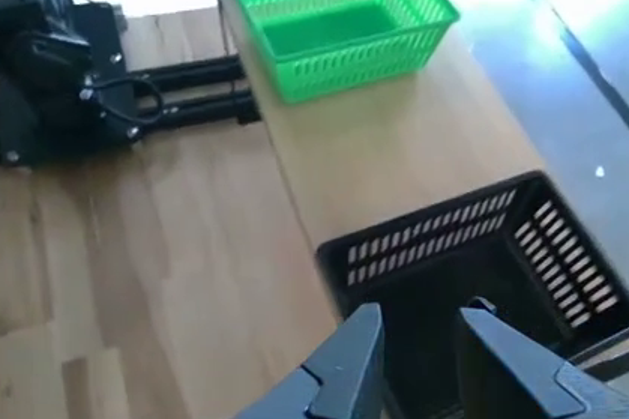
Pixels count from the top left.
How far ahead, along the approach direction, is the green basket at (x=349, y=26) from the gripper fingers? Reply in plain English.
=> Only counting the approach direction, the green basket at (x=349, y=26) is forward of the fingertip plane by 38.0 cm.
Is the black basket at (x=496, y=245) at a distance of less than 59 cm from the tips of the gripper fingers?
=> yes
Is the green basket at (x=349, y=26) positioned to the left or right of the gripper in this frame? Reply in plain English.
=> To center on the green basket at (x=349, y=26), the arm must translate left.
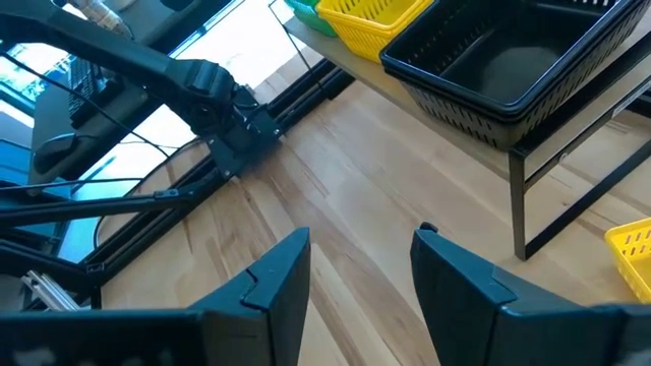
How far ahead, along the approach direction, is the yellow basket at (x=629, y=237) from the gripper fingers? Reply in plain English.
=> Only counting the approach direction, the yellow basket at (x=629, y=237) is forward of the fingertip plane by 13.4 cm.
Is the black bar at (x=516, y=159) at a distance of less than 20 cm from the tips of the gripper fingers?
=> yes
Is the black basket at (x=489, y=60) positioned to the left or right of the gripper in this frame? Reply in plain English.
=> To center on the black basket at (x=489, y=60), the arm must translate right.
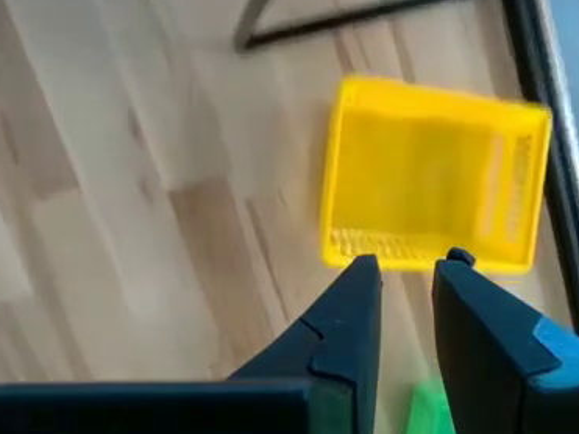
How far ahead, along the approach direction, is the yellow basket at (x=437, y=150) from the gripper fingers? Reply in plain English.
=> Only counting the approach direction, the yellow basket is forward of the fingertip plane by 26.6 cm.
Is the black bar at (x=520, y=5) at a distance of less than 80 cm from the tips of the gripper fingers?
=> yes
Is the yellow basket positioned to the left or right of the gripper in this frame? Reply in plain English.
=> To center on the yellow basket, the arm must translate right.
